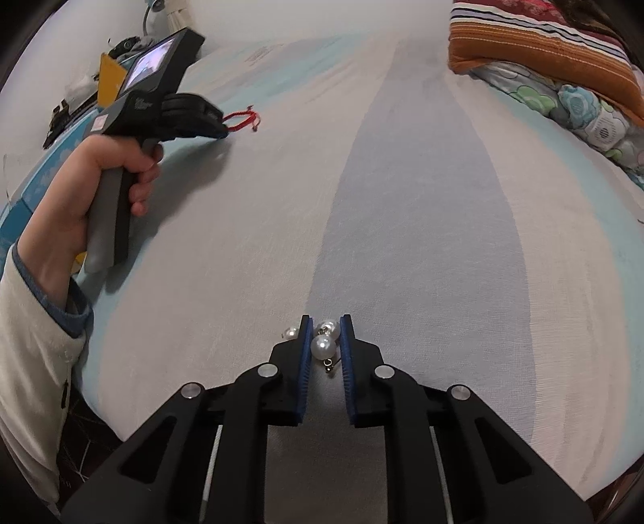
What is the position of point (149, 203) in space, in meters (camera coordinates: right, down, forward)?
(-0.189, -0.062, 0.205)

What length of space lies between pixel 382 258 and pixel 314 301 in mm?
49

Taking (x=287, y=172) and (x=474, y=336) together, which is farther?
(x=287, y=172)

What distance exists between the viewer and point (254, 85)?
0.442 metres

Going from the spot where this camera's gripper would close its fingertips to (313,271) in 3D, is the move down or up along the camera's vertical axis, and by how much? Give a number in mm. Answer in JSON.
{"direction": "up", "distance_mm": 31}

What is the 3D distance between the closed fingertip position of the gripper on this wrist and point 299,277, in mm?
37

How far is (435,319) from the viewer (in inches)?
4.94

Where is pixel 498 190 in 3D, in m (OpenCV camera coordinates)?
(0.156, -0.066, 0.181)

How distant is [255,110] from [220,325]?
33.0cm

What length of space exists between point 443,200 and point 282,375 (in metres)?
0.168

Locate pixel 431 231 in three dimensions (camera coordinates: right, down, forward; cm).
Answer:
(7.0, -2.1, 15.9)

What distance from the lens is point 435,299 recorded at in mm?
132

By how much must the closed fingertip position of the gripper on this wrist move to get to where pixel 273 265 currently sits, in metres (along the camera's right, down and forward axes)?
(-0.036, -0.035, 0.022)

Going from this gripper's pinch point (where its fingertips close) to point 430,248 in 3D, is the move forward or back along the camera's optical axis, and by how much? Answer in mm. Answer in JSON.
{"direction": "forward", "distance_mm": 22}

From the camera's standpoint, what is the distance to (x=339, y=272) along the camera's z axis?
0.479 feet

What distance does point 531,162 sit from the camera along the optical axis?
8.39 inches

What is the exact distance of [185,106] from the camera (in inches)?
5.67

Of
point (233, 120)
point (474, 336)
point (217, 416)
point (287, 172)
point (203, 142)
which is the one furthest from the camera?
point (233, 120)

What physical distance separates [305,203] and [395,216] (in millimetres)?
66

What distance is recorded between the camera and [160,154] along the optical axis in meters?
0.171

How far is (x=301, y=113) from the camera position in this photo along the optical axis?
0.936 feet

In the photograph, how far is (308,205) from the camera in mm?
178

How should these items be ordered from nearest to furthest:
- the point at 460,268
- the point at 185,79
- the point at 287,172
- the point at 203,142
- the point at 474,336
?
the point at 474,336
the point at 460,268
the point at 287,172
the point at 203,142
the point at 185,79

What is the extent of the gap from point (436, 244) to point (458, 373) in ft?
0.272

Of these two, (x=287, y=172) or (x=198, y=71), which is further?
(x=198, y=71)

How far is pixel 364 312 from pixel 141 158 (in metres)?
0.204
